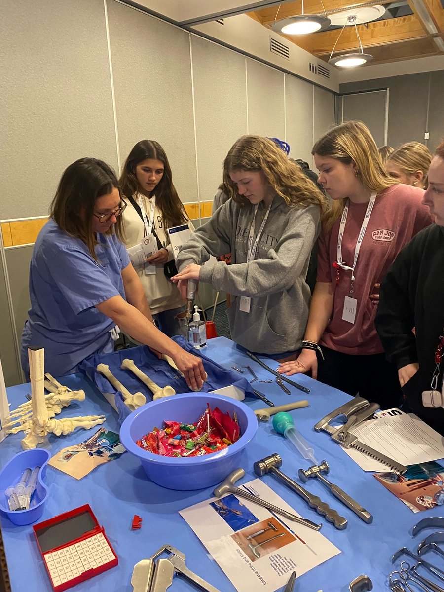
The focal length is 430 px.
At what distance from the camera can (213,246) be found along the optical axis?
1990mm

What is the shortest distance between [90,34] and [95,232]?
6.79ft

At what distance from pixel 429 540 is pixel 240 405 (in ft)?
1.66

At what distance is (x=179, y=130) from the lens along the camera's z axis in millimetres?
3867

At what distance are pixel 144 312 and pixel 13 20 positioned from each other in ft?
6.22

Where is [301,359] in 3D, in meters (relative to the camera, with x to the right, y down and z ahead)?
(0.31, 0.25, 1.67)

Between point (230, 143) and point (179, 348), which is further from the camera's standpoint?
point (230, 143)

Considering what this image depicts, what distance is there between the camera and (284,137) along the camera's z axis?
5660 millimetres

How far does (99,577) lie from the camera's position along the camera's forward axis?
2.66 ft

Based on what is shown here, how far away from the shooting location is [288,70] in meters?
5.50

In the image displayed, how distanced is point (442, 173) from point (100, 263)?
118 cm

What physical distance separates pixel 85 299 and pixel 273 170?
840mm

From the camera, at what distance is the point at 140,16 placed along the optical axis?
130 inches

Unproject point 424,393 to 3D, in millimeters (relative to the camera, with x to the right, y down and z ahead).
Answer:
(574, 277, 1221)

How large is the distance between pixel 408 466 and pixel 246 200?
119cm

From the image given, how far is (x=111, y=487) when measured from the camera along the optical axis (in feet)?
3.42

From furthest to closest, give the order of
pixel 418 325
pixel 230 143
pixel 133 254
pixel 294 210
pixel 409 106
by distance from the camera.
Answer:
1. pixel 409 106
2. pixel 230 143
3. pixel 133 254
4. pixel 294 210
5. pixel 418 325

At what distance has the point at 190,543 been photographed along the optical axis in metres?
0.88

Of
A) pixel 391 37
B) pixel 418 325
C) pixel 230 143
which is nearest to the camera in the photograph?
pixel 418 325

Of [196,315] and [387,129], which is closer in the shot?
[196,315]

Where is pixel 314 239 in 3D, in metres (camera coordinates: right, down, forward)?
(0.36, -0.22, 1.69)

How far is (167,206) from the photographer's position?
2693mm

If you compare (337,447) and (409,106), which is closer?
(337,447)
